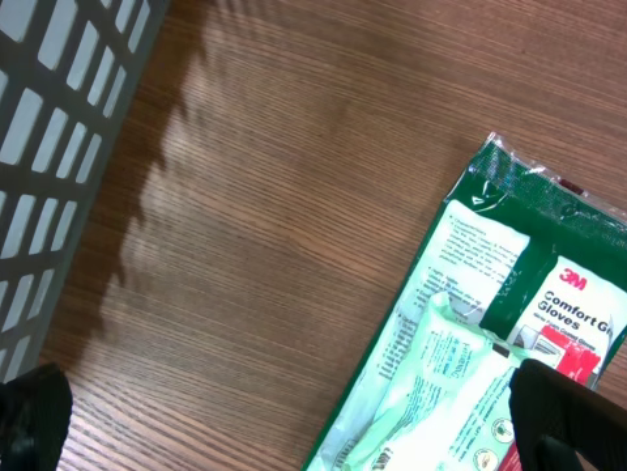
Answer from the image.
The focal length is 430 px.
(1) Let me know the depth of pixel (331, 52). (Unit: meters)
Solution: 0.273m or so.
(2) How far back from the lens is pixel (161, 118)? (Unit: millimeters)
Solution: 265mm.
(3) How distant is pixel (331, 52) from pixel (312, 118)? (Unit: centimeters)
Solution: Estimated: 4.4cm.
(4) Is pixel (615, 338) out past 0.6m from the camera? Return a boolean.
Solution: false
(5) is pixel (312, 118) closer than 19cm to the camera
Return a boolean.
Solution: false
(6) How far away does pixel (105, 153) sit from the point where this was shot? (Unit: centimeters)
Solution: Close to 23.8cm.
